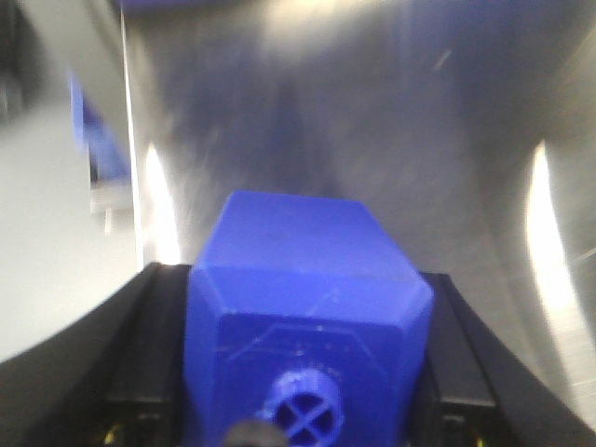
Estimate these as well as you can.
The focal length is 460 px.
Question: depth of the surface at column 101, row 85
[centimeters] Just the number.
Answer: 44.4

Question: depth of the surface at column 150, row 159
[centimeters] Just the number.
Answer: 32.8

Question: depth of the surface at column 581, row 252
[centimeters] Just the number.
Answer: 30.1

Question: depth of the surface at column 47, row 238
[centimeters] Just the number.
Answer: 108.9

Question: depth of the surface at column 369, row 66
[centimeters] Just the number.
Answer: 36.0

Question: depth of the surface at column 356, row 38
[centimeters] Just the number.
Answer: 37.0

